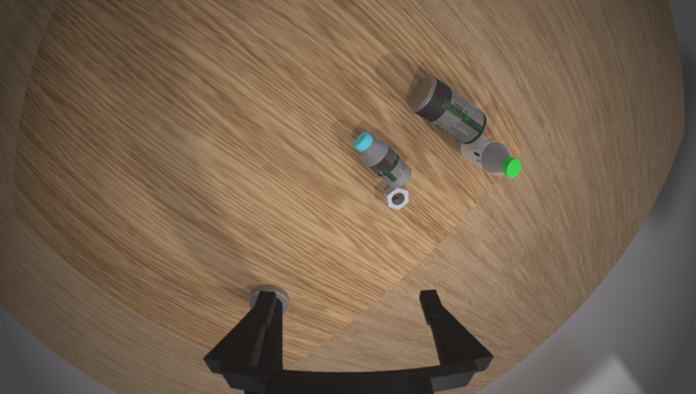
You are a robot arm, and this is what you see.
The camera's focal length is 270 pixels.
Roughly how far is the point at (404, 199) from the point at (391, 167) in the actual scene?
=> Around 0.09 metres
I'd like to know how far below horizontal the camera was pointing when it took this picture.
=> Around 63°
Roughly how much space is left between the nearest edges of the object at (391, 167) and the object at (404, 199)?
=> Around 0.01 metres
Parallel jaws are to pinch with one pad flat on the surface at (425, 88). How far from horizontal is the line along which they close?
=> Around 0°
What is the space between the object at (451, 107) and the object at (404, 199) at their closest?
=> Around 0.12 metres
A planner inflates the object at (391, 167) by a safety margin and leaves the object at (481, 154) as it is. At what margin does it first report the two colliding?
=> Around 0.11 metres
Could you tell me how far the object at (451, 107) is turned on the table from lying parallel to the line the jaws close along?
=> Around 27°
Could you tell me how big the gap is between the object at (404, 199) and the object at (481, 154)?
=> Around 0.12 metres
